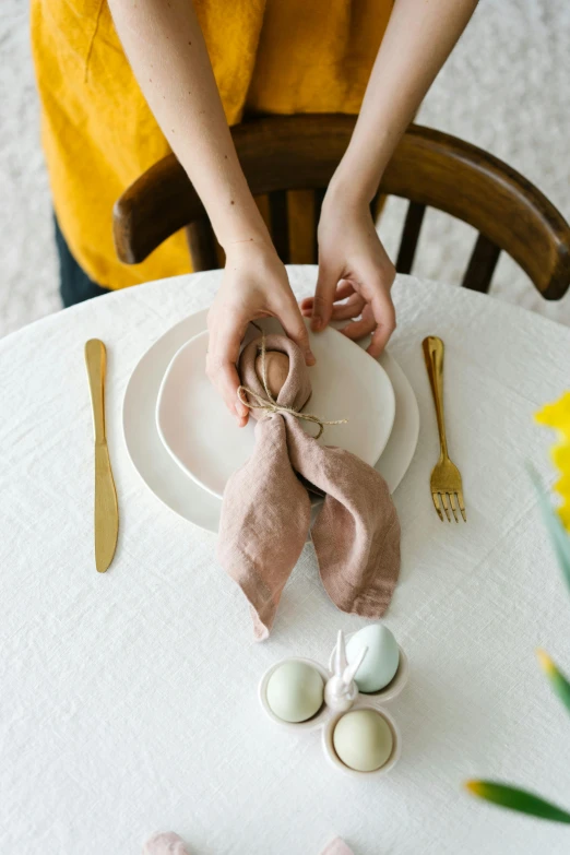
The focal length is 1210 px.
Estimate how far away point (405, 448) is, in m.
1.12
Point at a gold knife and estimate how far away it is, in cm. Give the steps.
Position in the image: (103, 461)
Endpoints: (94, 339), (107, 568)
Apparent size = sqrt((107 - 94)^2 + (568 - 339)^2) = 229 px
Physical size: about 20.8 cm
Distance from the camera = focal length * physical size / apparent size = 1210 * 20.8 / 229 = 109.9 cm
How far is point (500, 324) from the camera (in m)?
1.24
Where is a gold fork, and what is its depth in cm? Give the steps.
Position in the image: (443, 466)
Endpoints: (430, 335), (450, 521)
Apparent size = sqrt((450 - 430)^2 + (521 - 335)^2) = 187 px
Physical size: about 17.3 cm
Distance from the camera = focal length * physical size / apparent size = 1210 * 17.3 / 187 = 111.9 cm
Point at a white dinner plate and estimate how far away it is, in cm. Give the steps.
Position in the image: (173, 473)
Endpoints: (122, 427), (417, 431)
Apparent size = sqrt((417 - 122)^2 + (431 - 427)^2) = 295 px
Physical size: about 27.4 cm
Distance from the camera = focal length * physical size / apparent size = 1210 * 27.4 / 295 = 112.4 cm
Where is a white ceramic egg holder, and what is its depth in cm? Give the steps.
Position in the image: (343, 702)
Endpoints: (264, 674), (399, 729)
Apparent size = sqrt((399 - 264)^2 + (729 - 674)^2) = 146 px
Physical size: about 11.3 cm
Distance from the camera = focal length * physical size / apparent size = 1210 * 11.3 / 146 = 93.7 cm
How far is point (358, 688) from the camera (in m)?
0.96
